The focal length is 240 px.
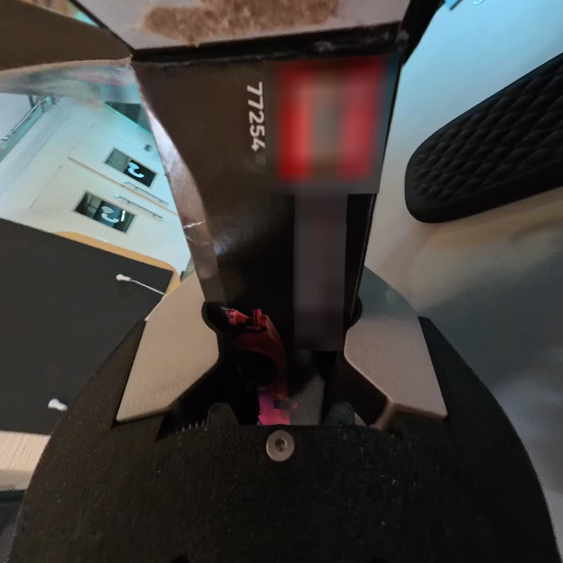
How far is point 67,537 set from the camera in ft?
0.13

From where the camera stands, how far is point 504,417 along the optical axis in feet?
0.19

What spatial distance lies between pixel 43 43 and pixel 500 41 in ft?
1.47

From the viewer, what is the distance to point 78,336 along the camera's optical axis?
37.4 centimetres

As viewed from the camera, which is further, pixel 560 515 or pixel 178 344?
pixel 560 515

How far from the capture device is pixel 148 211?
15.194 feet

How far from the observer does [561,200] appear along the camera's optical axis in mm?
182

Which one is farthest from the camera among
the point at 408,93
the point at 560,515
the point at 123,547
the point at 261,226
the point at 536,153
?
the point at 408,93

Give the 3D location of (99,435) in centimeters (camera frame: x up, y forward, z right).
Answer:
(-3.6, 5.6, -4.3)

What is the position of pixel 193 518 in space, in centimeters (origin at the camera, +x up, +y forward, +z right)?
(-4.1, 4.1, -1.5)

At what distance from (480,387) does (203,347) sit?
0.08 m

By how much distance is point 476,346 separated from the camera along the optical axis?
0.615ft

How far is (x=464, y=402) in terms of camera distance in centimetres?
6.1

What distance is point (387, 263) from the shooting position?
0.926 ft

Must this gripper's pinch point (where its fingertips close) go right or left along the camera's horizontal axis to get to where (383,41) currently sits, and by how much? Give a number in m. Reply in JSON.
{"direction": "right", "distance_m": 0.019}

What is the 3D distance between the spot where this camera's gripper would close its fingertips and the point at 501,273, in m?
0.19

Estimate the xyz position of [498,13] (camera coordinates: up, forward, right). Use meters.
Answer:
(0.336, 0.297, 0.273)

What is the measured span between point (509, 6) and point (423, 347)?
475mm

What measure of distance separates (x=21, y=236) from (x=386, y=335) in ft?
1.84

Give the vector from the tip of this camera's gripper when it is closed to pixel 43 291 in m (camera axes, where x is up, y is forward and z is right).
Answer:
(-0.024, 0.230, -0.377)

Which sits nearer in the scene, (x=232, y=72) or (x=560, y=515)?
(x=232, y=72)

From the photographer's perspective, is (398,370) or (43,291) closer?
(398,370)

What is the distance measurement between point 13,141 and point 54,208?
0.96m

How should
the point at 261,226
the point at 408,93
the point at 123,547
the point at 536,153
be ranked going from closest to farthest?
the point at 123,547
the point at 261,226
the point at 536,153
the point at 408,93

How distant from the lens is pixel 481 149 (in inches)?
8.89

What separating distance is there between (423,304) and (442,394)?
195mm

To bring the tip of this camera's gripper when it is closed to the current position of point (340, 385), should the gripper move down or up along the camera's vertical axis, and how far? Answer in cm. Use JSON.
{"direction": "down", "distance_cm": 4.1}
